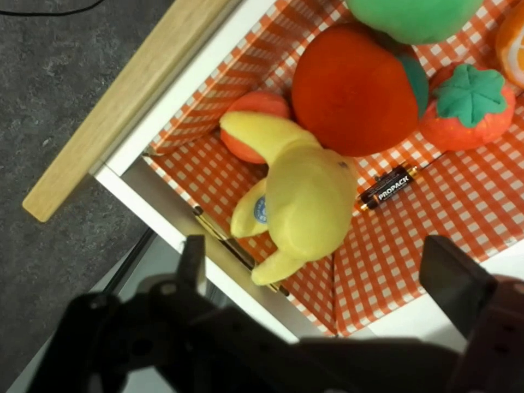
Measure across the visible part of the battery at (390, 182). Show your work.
Physical span ≈ 5.0 cm
Edges: (360, 205), (414, 165)
Apparent span = √((414 - 360)² + (205 - 165)²) = 67 px
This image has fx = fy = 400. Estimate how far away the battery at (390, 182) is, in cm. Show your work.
Distance = focal length × physical span / apparent span = 400 × 5.0 / 67 = 29.9 cm
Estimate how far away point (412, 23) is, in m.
0.19
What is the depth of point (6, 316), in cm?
158.2
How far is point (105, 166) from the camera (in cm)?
25.6
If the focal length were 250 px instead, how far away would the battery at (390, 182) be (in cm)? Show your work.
Distance = focal length × physical span / apparent span = 250 × 5.0 / 67 = 18.7 cm
